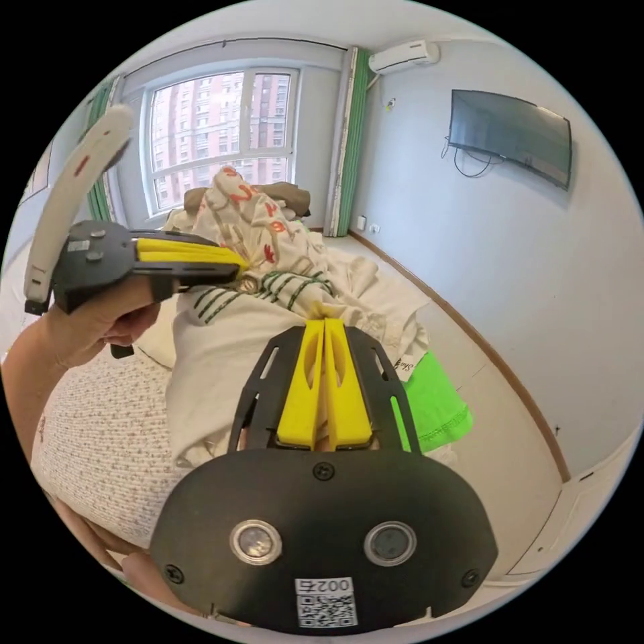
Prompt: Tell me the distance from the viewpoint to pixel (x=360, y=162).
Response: 2.152 m

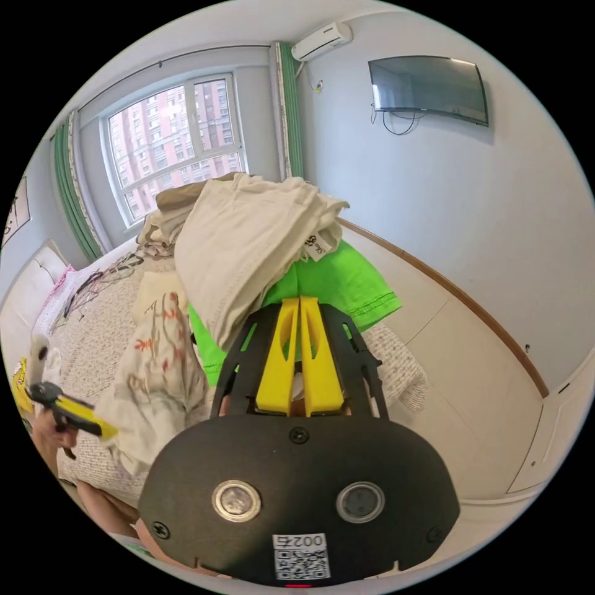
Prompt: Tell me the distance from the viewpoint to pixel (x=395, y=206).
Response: 1.644 m

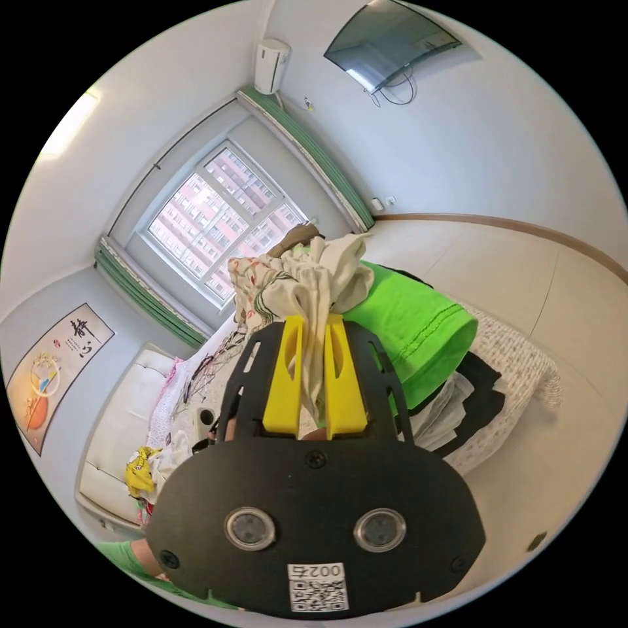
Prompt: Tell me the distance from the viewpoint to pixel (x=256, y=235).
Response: 2.781 m

